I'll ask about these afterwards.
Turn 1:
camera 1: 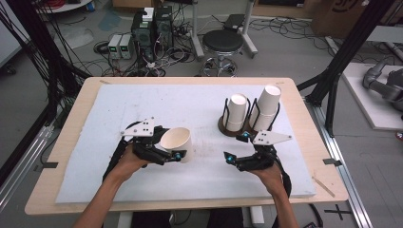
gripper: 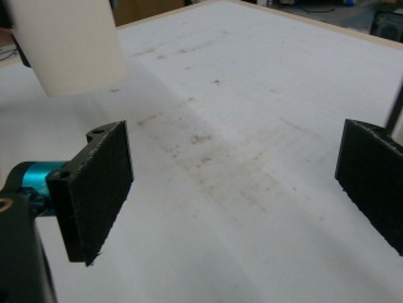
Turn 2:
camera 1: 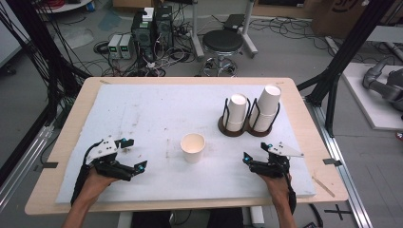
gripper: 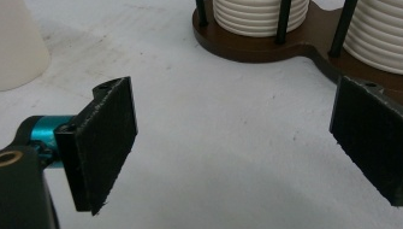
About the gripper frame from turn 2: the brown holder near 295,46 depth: 18.1 cm.
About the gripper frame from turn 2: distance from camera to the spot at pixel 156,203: 12.3 cm.
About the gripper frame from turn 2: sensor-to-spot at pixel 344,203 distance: 11.3 cm.
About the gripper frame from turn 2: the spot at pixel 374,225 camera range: 10.5 cm.
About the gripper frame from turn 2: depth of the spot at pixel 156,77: 18.4 cm.
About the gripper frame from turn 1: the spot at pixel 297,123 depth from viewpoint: 27.7 cm.
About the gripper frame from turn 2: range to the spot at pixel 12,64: 18.4 cm.
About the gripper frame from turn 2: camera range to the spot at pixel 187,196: 12.4 cm.
